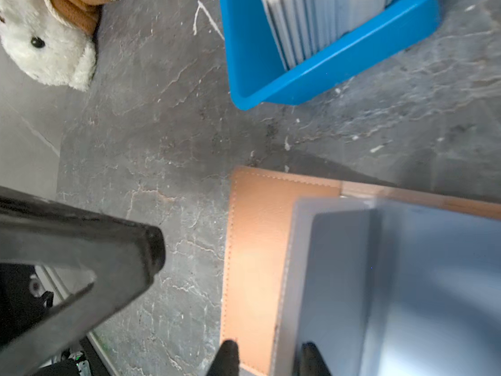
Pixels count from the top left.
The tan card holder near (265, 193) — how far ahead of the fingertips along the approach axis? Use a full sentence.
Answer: Counting only the direction the gripper points, the tan card holder near (265, 193) is ahead of the jaw tips by 9 centimeters.
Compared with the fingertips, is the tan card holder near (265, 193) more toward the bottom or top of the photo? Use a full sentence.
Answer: The tan card holder near (265, 193) is closer to the top edge than the fingertips.
